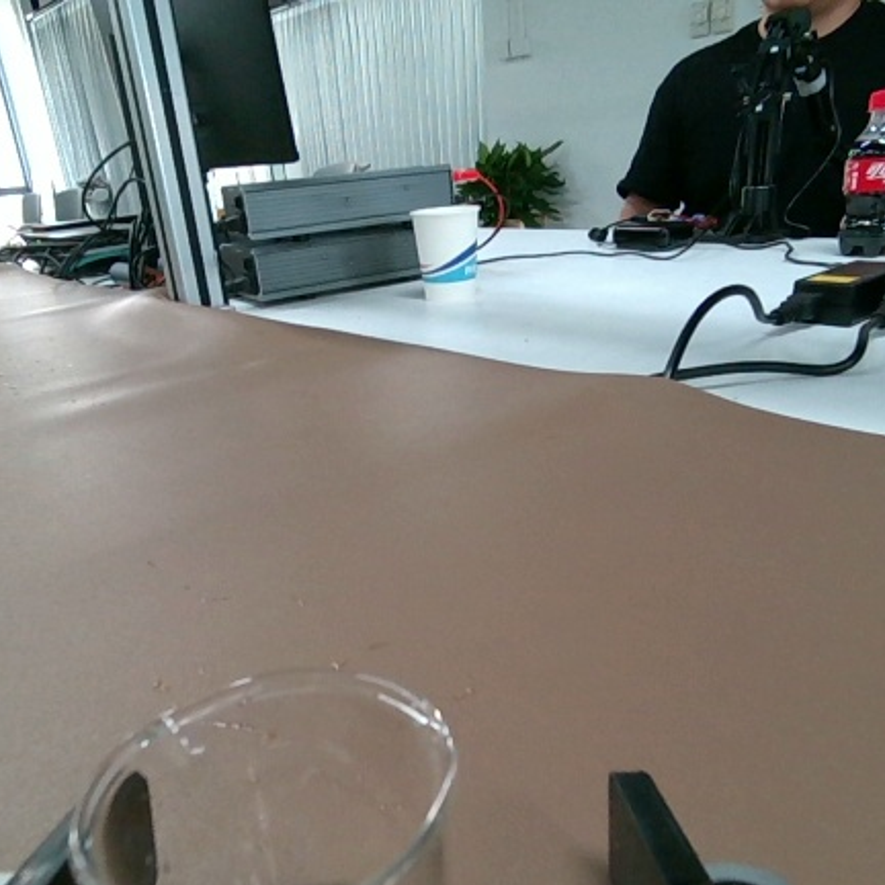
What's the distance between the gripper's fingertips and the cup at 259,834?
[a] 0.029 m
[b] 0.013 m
a

